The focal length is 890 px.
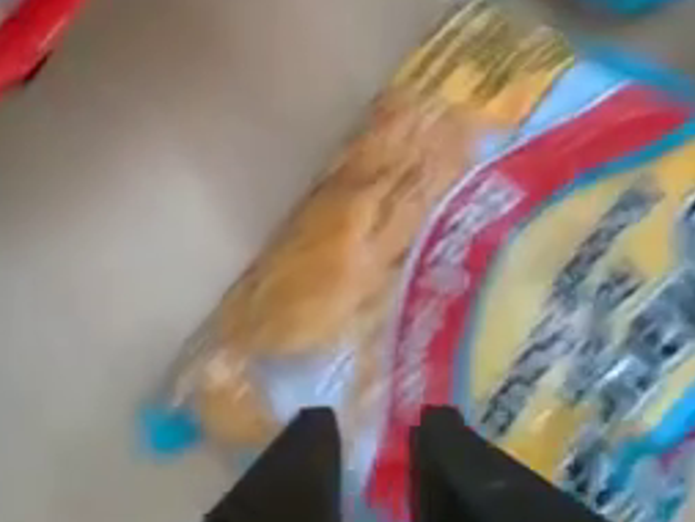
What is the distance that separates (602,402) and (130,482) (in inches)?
4.43

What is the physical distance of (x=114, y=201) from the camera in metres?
0.223

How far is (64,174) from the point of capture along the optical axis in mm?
222

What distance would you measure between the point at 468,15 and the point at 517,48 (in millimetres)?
19

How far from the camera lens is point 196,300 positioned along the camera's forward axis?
0.223m

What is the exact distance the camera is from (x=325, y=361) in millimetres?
189

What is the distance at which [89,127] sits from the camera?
22.5cm

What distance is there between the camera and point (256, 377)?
7.60 inches

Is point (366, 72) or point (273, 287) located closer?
point (273, 287)

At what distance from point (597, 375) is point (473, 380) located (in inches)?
0.99

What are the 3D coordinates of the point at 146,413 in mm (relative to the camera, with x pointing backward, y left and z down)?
(-217, 50, 38)

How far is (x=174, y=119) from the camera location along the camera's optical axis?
0.751ft

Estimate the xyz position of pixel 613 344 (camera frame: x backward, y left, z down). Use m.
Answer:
(-0.184, -0.054, 0.017)

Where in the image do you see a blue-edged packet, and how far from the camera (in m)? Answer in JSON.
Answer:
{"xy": [586, 306], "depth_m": 0.185}

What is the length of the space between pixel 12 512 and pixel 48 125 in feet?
0.315

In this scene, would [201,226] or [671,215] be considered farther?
[201,226]

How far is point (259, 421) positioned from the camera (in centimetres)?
19.5

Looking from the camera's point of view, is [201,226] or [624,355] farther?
[201,226]
